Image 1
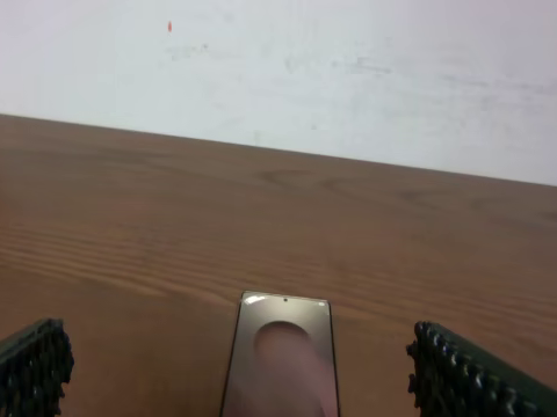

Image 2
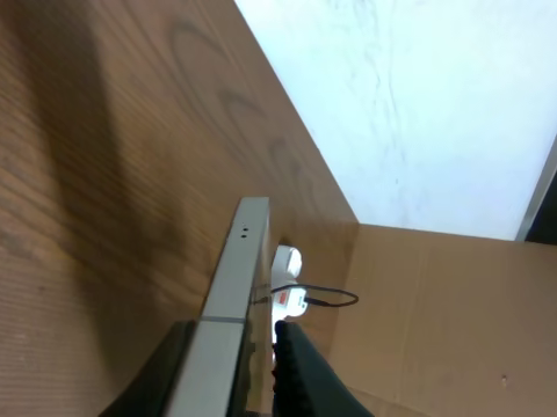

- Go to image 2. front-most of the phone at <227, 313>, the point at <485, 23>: the phone at <227, 313>
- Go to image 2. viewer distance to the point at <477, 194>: 0.751 m
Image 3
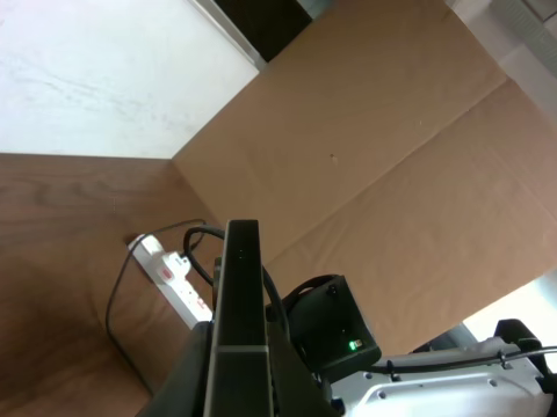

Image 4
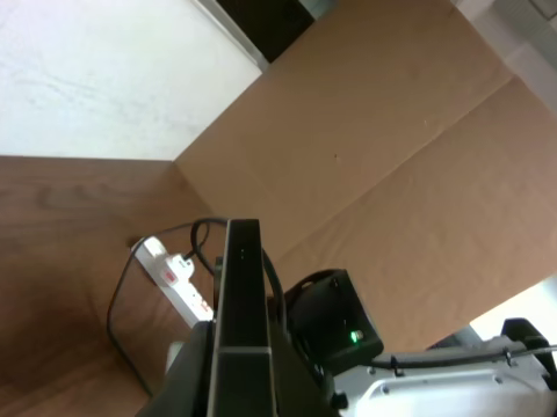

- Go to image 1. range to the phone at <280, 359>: 0.281 m
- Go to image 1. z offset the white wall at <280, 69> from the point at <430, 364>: 0.466 m
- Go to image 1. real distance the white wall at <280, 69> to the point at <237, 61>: 0.065 m
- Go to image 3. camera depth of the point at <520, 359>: 0.320 m
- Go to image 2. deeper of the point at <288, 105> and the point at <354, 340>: the point at <354, 340>
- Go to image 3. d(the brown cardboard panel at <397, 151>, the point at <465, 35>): 0.291 m
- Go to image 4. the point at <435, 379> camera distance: 0.322 m
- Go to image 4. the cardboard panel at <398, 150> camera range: 0.929 m
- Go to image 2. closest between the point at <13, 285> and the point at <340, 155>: the point at <13, 285>
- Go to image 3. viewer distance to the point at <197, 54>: 0.721 m
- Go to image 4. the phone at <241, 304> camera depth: 0.084 m
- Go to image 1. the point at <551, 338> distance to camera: 0.341 m
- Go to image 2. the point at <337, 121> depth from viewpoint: 0.639 m
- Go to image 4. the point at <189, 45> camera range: 0.658 m
